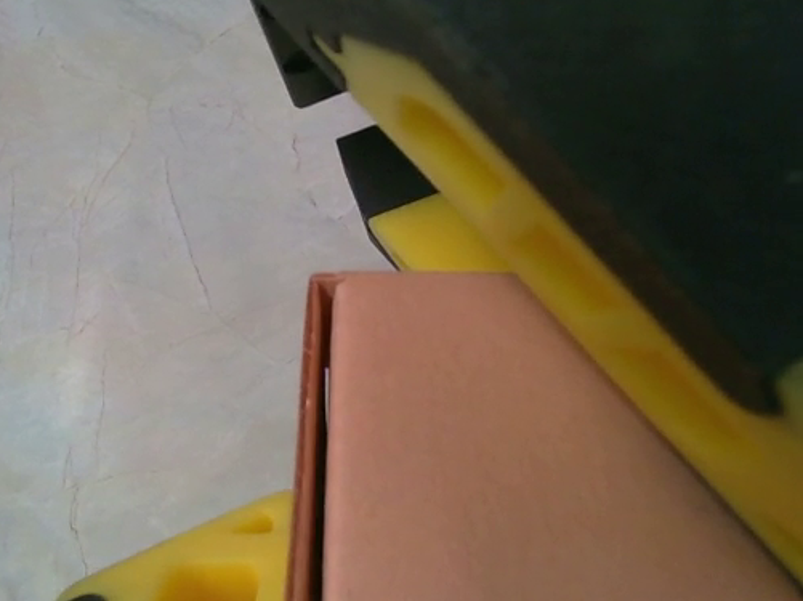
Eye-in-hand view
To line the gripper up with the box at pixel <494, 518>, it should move 12mm to the right and 36mm up.
